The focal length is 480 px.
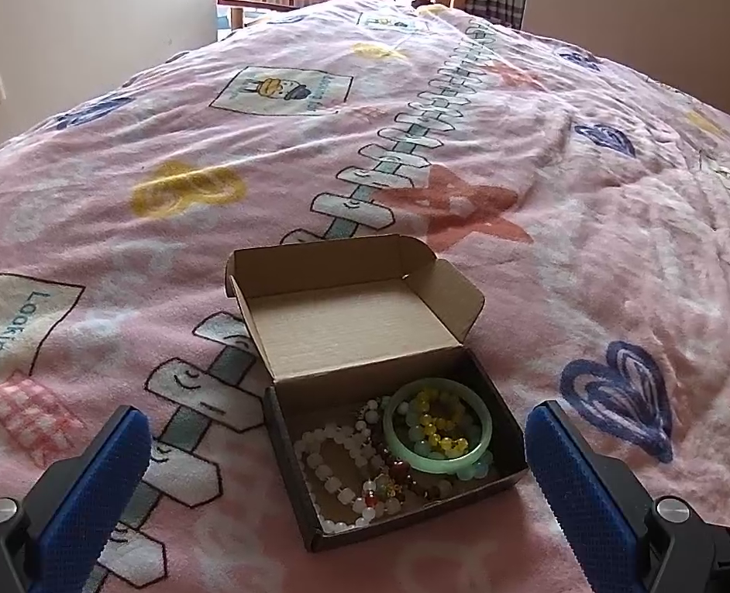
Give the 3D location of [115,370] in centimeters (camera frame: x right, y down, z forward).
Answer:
(-17.8, 5.4, 30.6)

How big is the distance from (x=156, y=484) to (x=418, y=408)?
180 mm

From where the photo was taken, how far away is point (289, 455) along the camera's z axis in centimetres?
26.1

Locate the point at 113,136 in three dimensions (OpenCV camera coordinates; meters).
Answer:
(-0.326, -0.210, 0.536)

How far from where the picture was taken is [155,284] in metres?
0.379

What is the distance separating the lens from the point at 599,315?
1.363 ft

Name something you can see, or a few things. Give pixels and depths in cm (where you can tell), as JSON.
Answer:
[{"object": "pink patterned blanket", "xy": [610, 232], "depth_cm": 52.4}, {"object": "white bead bracelet", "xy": [331, 469]}, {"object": "small open cardboard box", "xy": [288, 453], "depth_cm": 26.1}, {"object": "green bangle", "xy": [441, 438]}]

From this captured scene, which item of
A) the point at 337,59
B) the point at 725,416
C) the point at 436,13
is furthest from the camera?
the point at 436,13

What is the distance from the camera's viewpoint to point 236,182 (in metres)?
0.486

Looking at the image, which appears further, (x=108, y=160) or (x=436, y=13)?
(x=436, y=13)

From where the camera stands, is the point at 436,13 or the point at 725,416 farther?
the point at 436,13

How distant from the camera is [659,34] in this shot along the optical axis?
144.0cm

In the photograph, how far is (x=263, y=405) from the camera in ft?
1.003

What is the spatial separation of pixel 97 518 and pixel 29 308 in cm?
34.7

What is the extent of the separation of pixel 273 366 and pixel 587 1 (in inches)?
78.04

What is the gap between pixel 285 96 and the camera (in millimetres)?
667

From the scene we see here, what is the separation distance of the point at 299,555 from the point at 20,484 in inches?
7.34

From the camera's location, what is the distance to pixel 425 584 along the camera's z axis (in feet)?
0.811
